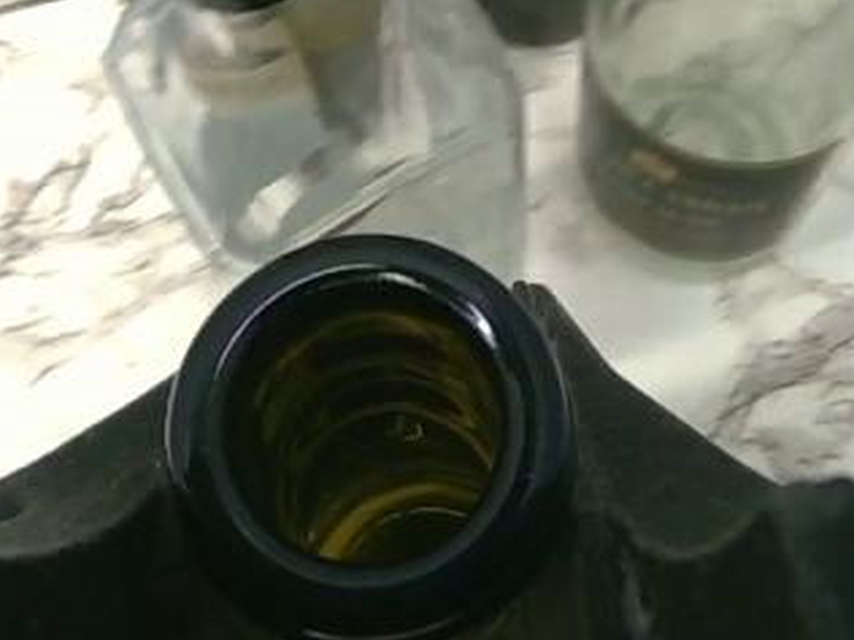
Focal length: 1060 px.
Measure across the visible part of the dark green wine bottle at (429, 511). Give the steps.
Actual span: about 3.0 cm
Edge pixels: (216, 583), (570, 465)
Apparent span = sqrt((570 - 216)^2 + (583 - 465)^2) = 373 px
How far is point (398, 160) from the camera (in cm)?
19.0
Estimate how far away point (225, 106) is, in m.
0.178
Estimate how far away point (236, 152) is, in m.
0.182
